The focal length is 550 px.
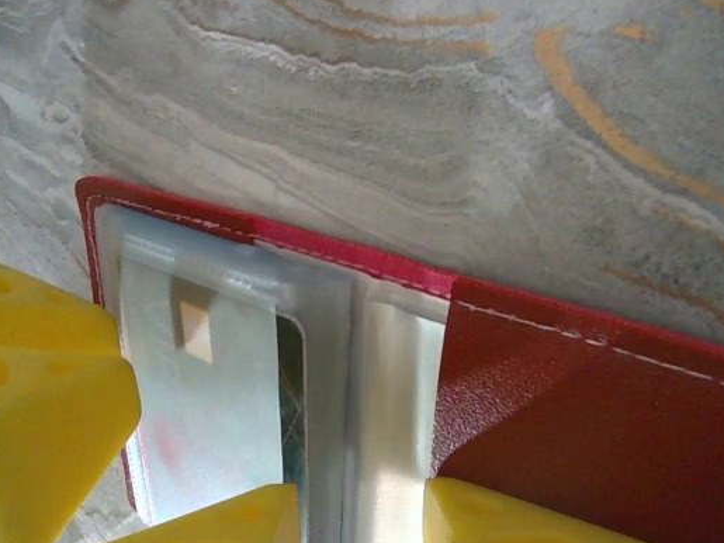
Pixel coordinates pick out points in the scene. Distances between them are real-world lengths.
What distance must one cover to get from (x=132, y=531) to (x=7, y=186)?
4.80 inches

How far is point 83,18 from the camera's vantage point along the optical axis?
11.9 cm

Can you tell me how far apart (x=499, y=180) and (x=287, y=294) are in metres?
0.037

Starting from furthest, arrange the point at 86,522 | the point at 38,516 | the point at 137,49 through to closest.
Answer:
the point at 86,522, the point at 137,49, the point at 38,516

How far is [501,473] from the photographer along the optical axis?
8.2cm

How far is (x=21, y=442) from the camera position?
85mm

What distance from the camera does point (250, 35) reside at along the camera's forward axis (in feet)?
0.306

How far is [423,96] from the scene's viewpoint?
0.256 feet

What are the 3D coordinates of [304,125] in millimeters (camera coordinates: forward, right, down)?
(92, -10, -24)

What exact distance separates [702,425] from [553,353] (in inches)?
0.75

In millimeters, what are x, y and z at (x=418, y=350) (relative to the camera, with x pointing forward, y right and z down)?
(87, 9, 13)

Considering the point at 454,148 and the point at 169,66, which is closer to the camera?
the point at 454,148

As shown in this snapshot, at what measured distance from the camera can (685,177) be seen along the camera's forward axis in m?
0.062

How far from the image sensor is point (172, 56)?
10.6 centimetres

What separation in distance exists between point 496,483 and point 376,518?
0.096 feet

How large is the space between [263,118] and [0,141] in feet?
0.357

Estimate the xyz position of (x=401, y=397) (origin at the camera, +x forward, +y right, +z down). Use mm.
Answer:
(91, 7, 21)

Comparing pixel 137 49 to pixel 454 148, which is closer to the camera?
pixel 454 148

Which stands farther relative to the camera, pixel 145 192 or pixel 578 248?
pixel 145 192

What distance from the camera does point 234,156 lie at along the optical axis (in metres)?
0.104

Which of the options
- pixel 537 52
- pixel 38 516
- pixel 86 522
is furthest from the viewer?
pixel 86 522

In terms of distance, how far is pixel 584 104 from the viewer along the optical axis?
66mm

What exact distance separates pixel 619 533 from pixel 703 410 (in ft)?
0.064
